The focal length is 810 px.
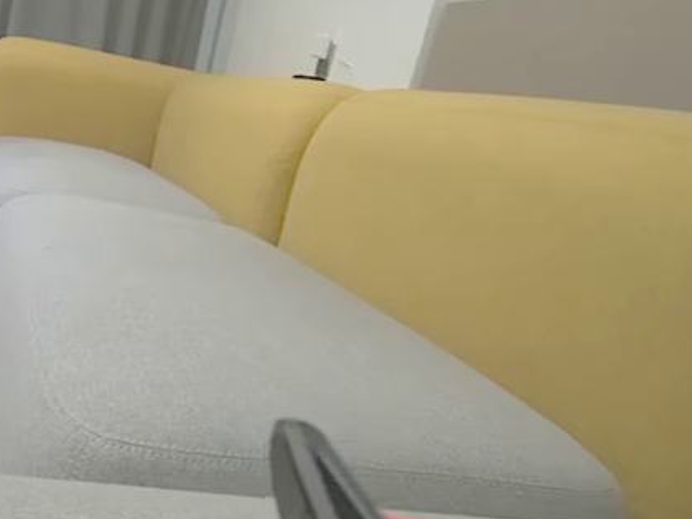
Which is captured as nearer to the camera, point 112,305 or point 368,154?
point 112,305

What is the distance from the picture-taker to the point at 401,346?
37.68 inches

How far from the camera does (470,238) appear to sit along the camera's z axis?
1168 millimetres

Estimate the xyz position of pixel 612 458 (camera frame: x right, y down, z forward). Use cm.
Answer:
(25.5, 19.9, 87.2)

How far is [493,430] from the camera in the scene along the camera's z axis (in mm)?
770

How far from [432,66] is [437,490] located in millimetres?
1439

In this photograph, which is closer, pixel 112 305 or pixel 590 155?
pixel 112 305

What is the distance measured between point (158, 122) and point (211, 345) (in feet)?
7.028

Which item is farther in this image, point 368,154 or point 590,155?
point 368,154

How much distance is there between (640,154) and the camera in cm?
99.0

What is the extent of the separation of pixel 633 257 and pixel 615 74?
635 mm

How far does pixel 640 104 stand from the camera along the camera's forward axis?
1.428 m

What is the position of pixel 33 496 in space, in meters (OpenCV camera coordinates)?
(-0.155, 0.120, 0.379)

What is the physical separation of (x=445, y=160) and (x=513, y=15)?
0.603m

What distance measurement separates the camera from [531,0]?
5.711 ft

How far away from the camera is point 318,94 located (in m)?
1.809

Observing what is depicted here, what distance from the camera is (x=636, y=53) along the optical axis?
1460 millimetres

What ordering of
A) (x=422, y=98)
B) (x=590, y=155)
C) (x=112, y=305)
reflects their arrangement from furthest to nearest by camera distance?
(x=422, y=98) → (x=590, y=155) → (x=112, y=305)

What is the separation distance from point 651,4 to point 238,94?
38.35 inches

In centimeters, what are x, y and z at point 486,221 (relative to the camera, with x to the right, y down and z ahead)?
(17.0, -4.4, 114.7)

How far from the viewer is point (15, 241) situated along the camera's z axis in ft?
3.709

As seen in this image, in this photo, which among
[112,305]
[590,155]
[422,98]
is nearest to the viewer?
[112,305]

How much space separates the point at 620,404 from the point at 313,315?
1.068ft
